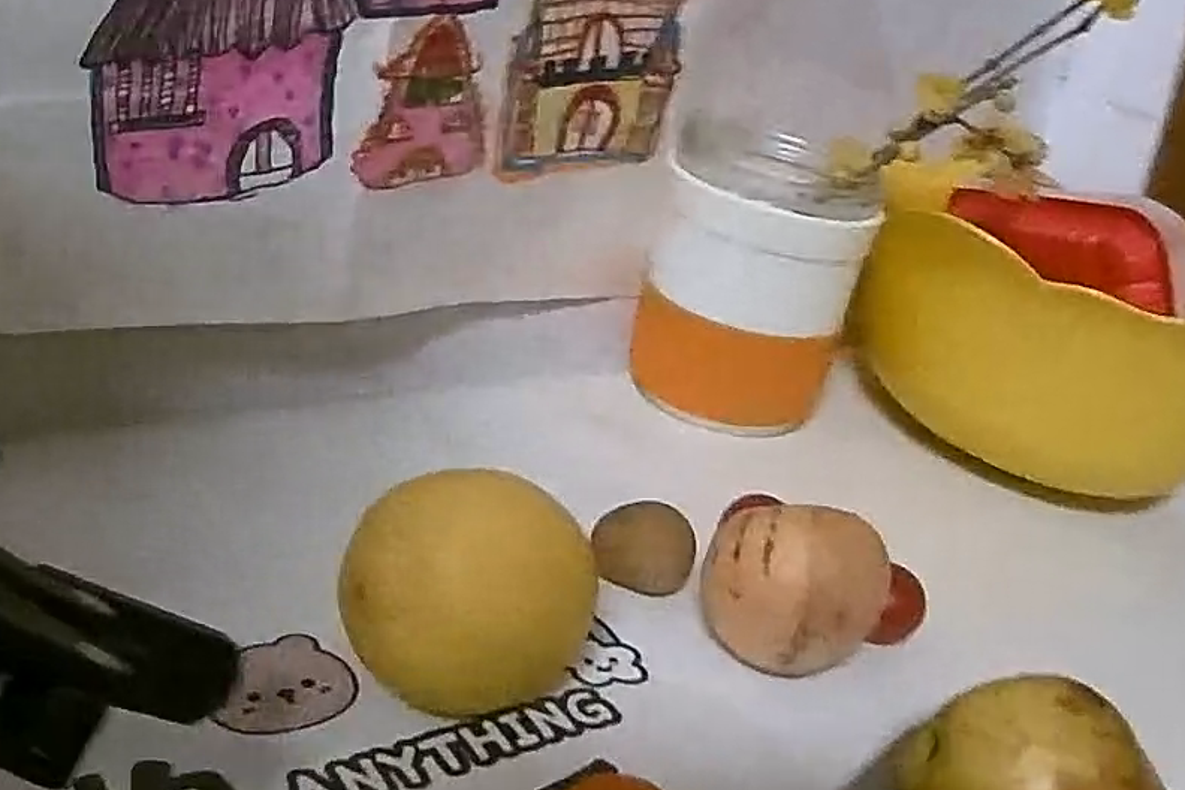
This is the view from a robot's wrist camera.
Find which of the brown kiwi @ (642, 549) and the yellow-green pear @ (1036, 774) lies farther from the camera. The brown kiwi
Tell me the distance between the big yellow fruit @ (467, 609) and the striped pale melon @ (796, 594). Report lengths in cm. 8.9 cm
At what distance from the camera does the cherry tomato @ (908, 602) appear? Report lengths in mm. 317 mm
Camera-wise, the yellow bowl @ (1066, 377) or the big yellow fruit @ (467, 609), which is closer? The big yellow fruit
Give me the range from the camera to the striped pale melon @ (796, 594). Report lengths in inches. 10.9 in
